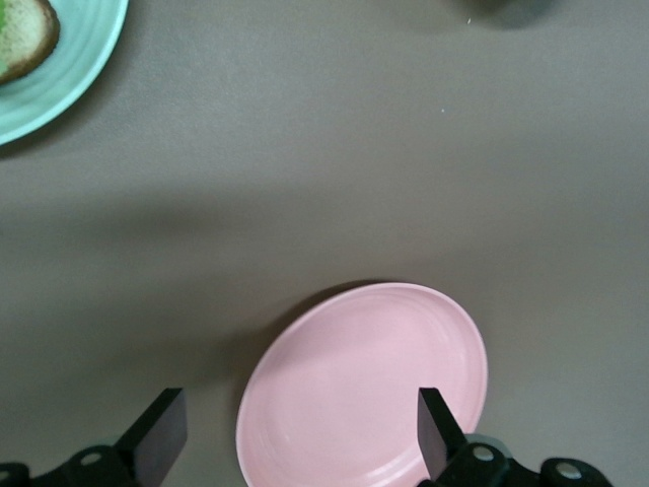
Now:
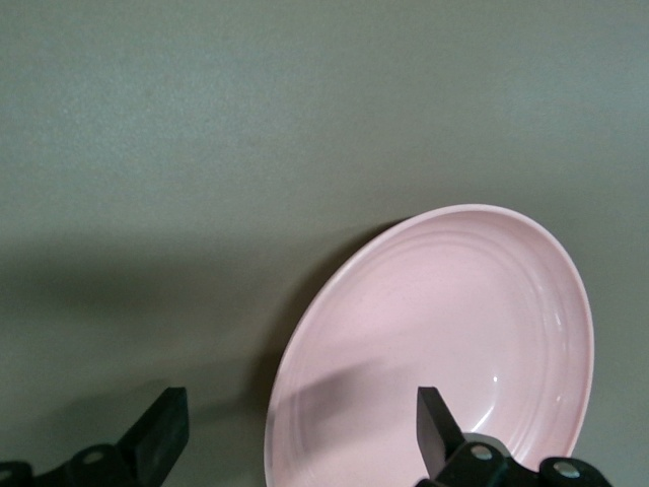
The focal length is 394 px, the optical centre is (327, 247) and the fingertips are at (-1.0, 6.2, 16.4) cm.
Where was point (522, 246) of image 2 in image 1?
[445, 312]
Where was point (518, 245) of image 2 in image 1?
[442, 311]
